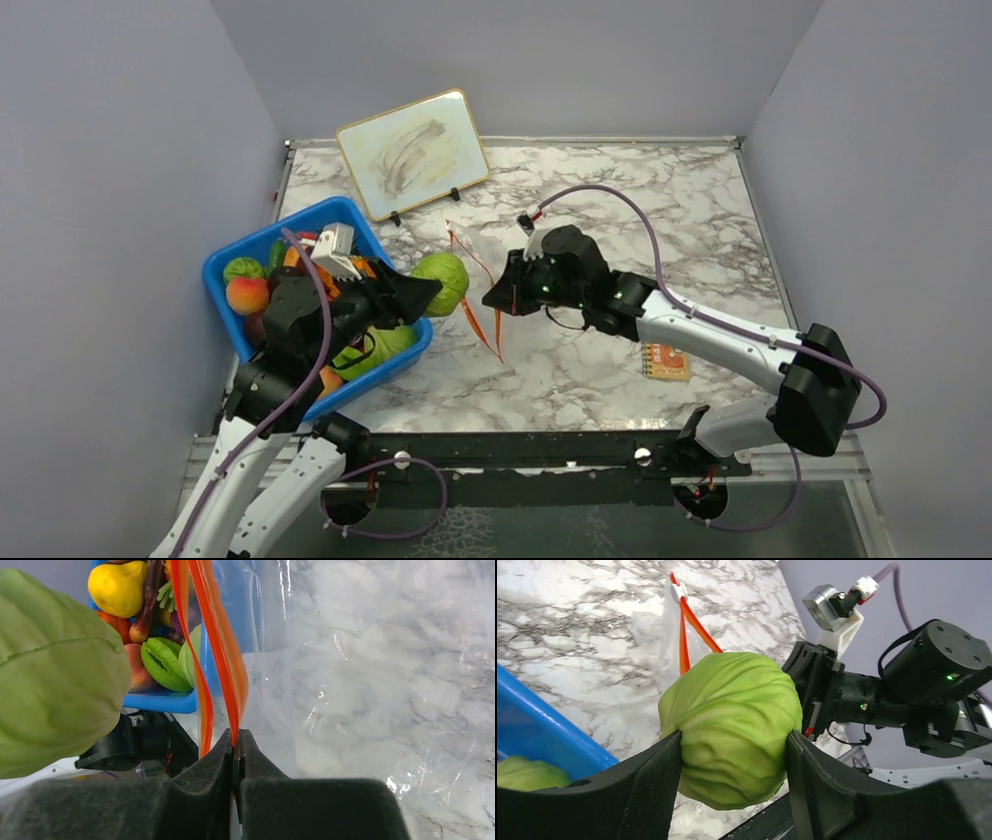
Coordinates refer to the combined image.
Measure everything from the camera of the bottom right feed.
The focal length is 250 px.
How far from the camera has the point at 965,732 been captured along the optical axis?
0.261 meters

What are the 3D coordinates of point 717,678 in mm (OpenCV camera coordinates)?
(-16, -14, 139)

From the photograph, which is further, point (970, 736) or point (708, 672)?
point (970, 736)

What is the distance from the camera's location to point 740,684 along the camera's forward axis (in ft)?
0.442

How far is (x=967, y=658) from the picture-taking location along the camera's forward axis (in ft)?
0.684

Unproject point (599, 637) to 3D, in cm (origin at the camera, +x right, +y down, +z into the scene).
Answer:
(-23.8, -10.6, 40.5)

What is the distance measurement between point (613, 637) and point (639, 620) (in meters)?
0.067

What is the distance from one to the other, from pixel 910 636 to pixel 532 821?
0.298m

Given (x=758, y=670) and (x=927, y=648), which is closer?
(x=758, y=670)

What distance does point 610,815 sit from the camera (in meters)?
0.067

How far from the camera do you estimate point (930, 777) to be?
45.7 cm

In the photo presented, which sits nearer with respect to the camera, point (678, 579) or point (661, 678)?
point (661, 678)

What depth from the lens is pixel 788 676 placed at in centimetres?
14.9

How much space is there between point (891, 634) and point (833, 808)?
0.811 meters

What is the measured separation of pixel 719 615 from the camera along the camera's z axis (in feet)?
2.013

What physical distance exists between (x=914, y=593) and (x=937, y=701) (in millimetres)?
590

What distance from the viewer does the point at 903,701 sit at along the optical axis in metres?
0.253
